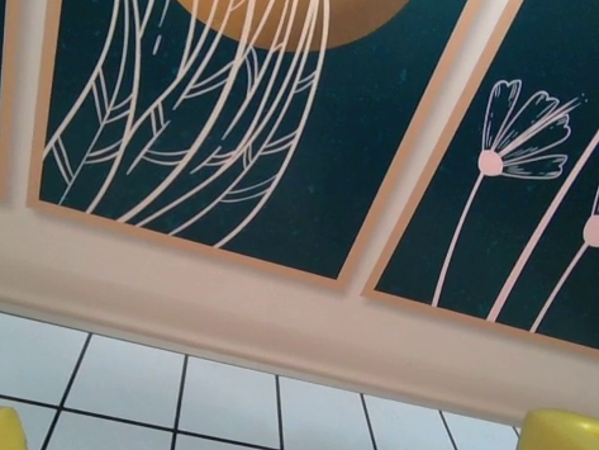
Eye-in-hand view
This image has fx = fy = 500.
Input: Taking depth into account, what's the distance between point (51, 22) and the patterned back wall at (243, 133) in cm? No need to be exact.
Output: roughly 18 centimetres
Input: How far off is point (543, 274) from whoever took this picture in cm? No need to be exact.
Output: Point (543, 274) sits about 55 centimetres away.
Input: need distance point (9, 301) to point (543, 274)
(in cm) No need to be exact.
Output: About 57 centimetres apart.
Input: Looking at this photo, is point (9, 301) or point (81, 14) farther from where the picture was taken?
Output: I think point (9, 301).
